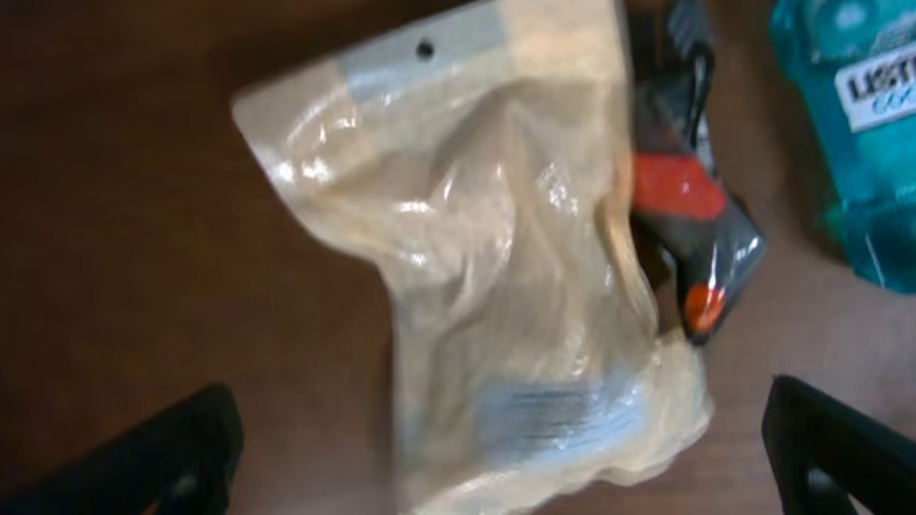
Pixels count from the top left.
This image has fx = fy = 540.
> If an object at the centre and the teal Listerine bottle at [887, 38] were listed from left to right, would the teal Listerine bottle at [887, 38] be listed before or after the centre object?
After
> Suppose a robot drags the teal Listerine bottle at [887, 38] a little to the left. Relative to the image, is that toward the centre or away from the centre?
Toward the centre
